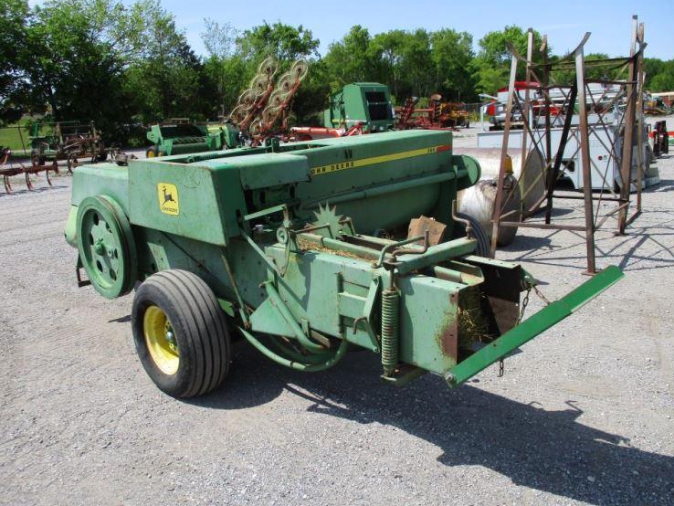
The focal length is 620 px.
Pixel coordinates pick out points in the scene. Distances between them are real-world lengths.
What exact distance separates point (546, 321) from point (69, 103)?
29335 millimetres

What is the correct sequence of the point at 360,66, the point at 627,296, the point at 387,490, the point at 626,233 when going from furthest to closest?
the point at 360,66, the point at 626,233, the point at 627,296, the point at 387,490

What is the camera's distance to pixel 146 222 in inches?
178

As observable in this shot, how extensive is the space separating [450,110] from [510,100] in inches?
1115

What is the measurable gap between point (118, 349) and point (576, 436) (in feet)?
12.2

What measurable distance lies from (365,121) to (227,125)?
19.2 ft

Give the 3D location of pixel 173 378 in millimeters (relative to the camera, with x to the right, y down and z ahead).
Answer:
(-1144, 877, 4294)

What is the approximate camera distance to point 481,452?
355 cm

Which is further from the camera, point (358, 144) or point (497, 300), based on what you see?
point (358, 144)

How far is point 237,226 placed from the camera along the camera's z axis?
12.9 feet

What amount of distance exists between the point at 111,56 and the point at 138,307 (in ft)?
96.1

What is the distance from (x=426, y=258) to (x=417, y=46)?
5415cm

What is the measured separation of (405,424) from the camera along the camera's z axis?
3878mm

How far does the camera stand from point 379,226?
540cm

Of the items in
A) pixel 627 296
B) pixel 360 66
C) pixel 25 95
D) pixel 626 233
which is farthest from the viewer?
pixel 360 66

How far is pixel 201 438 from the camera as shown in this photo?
3.84 m

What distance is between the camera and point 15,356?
5221 millimetres

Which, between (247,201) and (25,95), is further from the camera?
(25,95)

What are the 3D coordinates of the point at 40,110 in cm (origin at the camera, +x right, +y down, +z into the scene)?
(-1330, -637, 2761)

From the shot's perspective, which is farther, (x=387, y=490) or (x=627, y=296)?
(x=627, y=296)

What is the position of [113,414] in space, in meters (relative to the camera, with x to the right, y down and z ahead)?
(-1.53, 1.10, 4.21)

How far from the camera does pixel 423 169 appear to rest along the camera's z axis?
569 cm

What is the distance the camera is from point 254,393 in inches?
172
